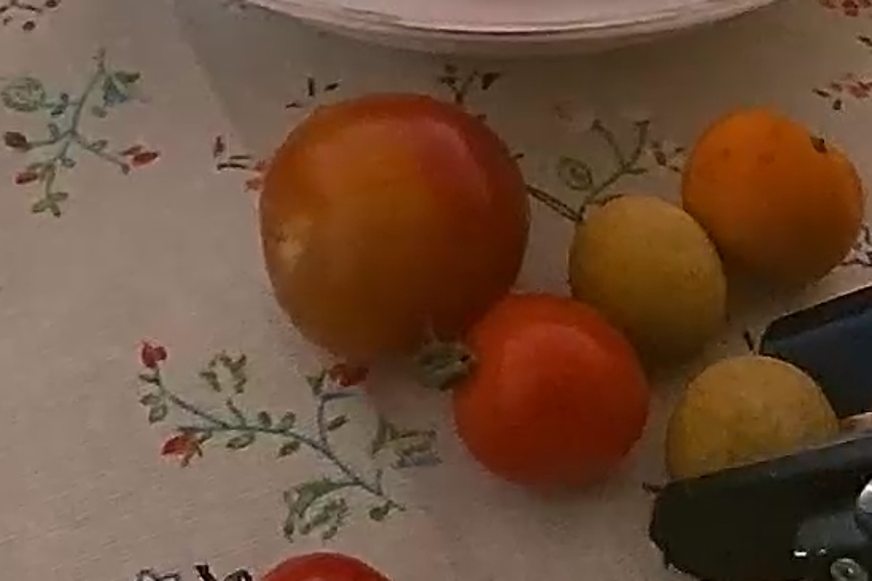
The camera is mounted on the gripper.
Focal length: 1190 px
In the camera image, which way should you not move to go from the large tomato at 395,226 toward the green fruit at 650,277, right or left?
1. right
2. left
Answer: 2. left
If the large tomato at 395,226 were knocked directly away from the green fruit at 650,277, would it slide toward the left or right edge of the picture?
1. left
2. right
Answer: 1. left
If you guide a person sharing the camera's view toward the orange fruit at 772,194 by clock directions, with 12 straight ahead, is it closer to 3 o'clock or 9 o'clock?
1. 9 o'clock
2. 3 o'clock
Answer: 2. 3 o'clock
